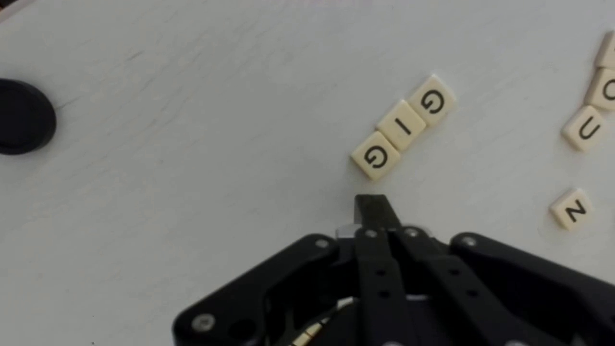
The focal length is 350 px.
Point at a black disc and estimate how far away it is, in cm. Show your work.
Position in the image: (24, 117)
Edges: (28, 83), (28, 152)
Apparent size = 152 − 83 = 69 px
Physical size ≈ 2.8 cm
Distance = focal length × physical size / apparent size = 350 × 2.8 / 69 = 14.2 cm
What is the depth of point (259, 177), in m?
0.171
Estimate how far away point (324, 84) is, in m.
0.165
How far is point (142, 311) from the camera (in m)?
0.179
